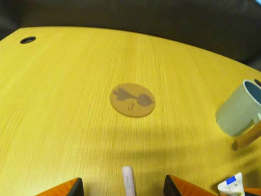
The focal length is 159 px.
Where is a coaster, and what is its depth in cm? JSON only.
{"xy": [131, 100], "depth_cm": 29.0}
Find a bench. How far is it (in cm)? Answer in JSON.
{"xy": [15, 122], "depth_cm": 21.8}
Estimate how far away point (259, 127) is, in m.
0.19
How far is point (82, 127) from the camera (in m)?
0.24
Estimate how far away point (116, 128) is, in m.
0.25
